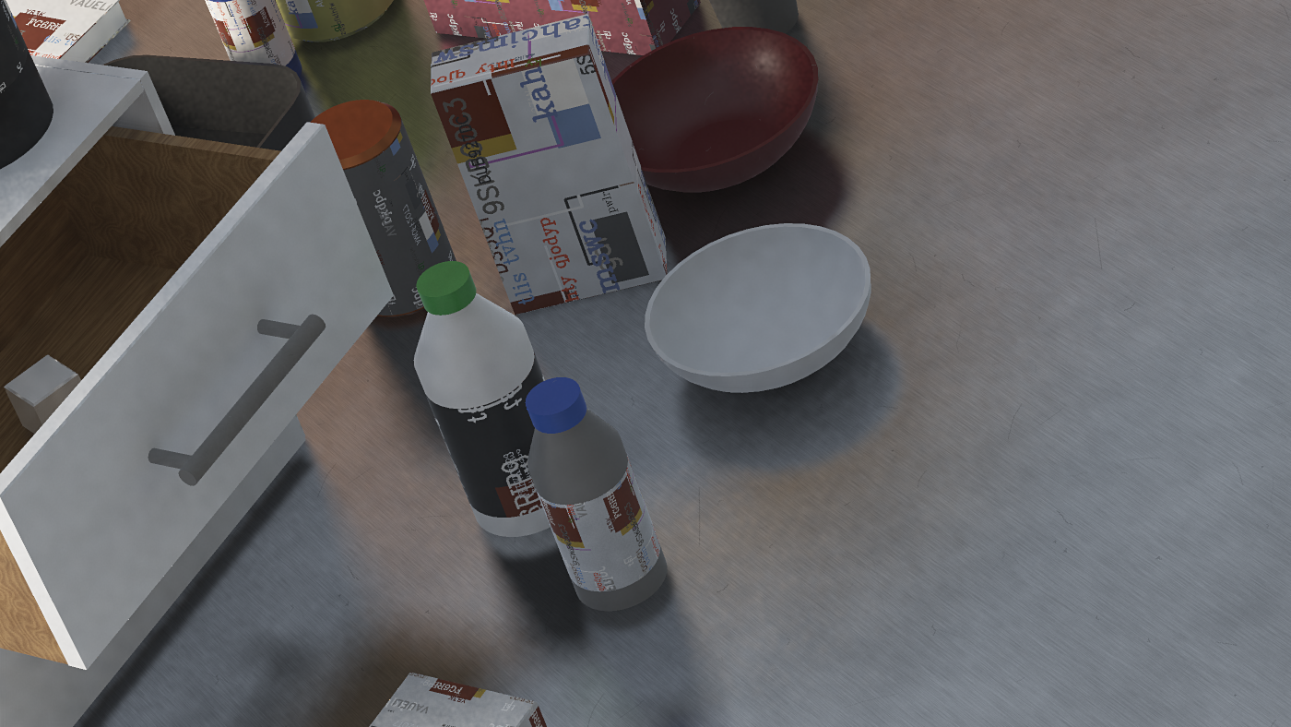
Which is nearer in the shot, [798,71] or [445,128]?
[445,128]

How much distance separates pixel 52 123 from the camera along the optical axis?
2199 mm

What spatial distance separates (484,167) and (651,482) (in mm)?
221

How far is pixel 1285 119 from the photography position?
2353 mm

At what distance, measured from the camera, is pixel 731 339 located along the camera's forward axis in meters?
2.331

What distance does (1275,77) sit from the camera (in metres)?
2.386

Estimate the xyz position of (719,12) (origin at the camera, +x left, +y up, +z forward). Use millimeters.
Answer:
(-47, 222, 2550)

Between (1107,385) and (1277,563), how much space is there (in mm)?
183

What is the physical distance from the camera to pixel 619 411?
231.6 centimetres

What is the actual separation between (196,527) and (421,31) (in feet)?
2.151

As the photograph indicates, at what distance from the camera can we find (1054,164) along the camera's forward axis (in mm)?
2380

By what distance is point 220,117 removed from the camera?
2.637 meters

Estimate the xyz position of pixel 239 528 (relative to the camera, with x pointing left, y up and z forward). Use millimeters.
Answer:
(235, -95, 2329)

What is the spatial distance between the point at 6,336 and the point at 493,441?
29.2 centimetres

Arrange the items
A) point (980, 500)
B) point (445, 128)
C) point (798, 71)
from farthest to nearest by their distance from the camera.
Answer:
point (798, 71), point (445, 128), point (980, 500)

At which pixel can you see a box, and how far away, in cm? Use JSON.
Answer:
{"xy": [549, 164], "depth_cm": 234.2}

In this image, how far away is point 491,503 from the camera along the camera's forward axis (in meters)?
2.243

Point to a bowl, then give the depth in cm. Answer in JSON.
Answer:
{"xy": [760, 307], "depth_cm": 234.6}

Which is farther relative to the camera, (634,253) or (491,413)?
(634,253)
